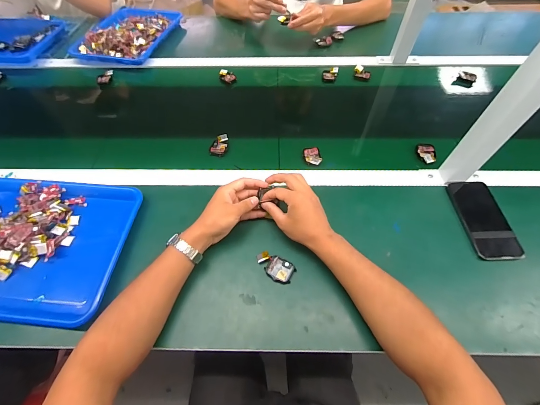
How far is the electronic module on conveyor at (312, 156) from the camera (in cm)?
58.5
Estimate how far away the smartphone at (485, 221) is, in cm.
49.1
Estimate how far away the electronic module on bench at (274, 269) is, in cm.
45.8
